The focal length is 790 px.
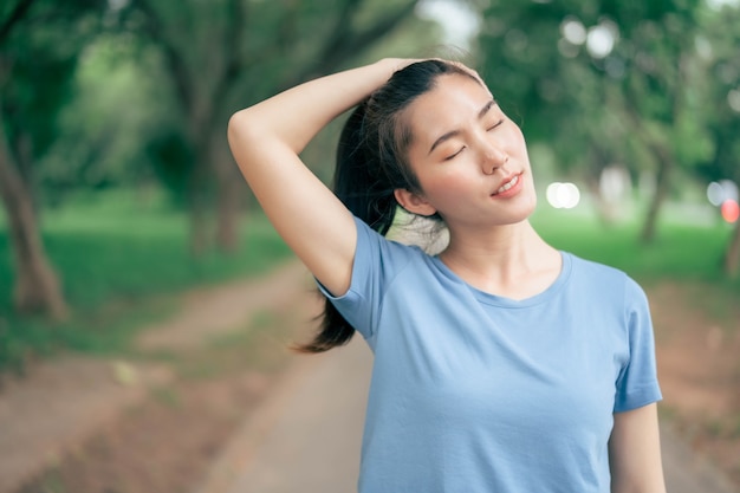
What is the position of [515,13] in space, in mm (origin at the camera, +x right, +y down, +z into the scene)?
(1912, -3050, 10383)

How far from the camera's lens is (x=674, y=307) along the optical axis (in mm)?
10312

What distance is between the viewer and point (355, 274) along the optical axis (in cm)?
182

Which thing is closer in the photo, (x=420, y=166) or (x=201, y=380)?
(x=420, y=166)

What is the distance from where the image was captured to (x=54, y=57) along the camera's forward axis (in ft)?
41.8

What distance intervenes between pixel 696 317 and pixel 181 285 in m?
9.41

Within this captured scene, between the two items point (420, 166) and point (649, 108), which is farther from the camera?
point (649, 108)

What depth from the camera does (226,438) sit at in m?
6.20

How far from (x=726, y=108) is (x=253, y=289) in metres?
8.79

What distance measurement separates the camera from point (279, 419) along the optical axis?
637cm

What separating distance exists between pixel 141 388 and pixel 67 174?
30.5 m

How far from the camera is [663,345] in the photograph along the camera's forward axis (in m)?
8.75

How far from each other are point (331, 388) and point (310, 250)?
5555 mm

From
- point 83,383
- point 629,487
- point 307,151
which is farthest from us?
point 307,151

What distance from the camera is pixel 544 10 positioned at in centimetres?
979

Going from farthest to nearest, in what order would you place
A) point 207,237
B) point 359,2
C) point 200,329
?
point 207,237 → point 359,2 → point 200,329

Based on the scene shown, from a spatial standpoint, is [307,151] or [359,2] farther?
[307,151]

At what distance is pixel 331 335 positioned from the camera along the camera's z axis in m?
2.15

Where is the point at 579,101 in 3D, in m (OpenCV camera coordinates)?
(3.12, -2.16, 11.77)

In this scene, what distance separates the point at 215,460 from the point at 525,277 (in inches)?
164

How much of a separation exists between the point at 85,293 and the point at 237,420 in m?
7.15

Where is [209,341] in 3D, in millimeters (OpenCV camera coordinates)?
(-1994, 1177, 9867)

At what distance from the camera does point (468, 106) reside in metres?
1.84
